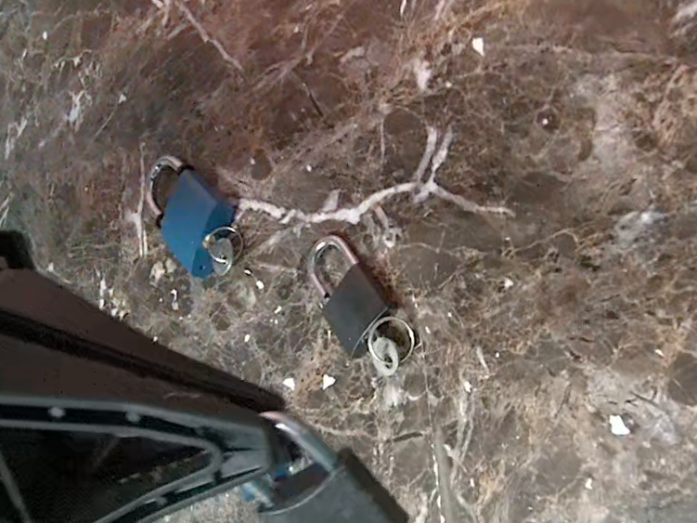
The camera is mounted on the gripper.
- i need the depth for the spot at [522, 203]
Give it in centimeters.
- ~24.4 cm
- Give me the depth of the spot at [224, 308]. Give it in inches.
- ~14.8 in
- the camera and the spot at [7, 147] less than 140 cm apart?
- yes
